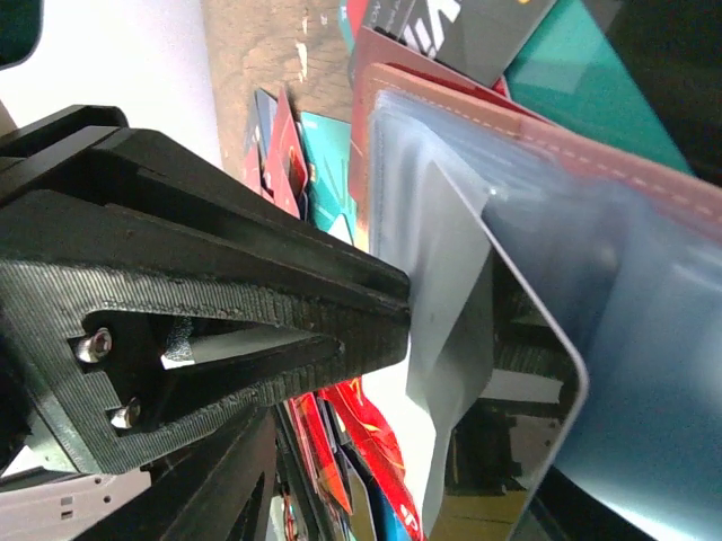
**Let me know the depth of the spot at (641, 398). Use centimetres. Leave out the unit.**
6.5

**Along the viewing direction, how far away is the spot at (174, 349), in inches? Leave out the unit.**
5.1

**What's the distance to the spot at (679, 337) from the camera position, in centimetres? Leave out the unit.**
5.8

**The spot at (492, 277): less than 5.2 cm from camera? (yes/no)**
No.

